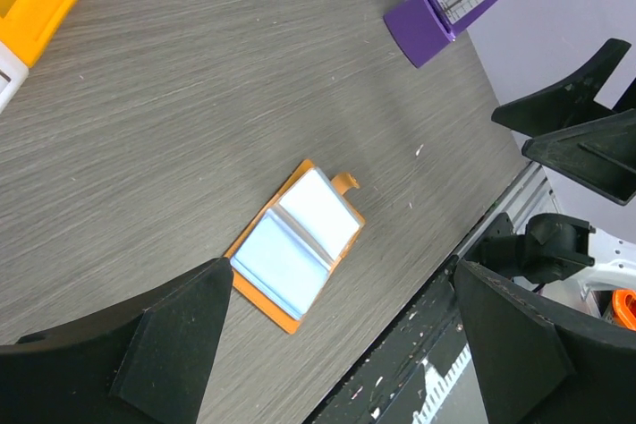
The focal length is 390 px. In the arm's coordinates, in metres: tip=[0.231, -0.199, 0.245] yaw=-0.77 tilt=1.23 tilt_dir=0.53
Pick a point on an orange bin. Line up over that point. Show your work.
Orange bin: pixel (23, 21)
Spot straight below the gripper: (178, 295)
Offset right in the picture: about -0.130 m
Offset up in the picture: about 0.172 m
Picture right, in the arm's axes = (cos(yaw), sin(yaw)) = (cos(-0.77), sin(-0.77)) = (0.718, -0.696)
Picture up, in the arm's axes = (-sin(yaw), cos(yaw)) = (0.696, 0.718)
Move = offset right * picture right + offset up * picture up = -0.130 * (0.718, -0.696) + 0.172 * (0.696, 0.718) = (0.026, 0.214) m
Target = tip + move = (0.231, -0.199) + (0.026, 0.214) = (0.257, 0.015) m
Distance to move = sqrt(0.026^2 + 0.214^2) = 0.216 m
Lined up already (within 0.02 m)? 0.216 >= 0.02, so no
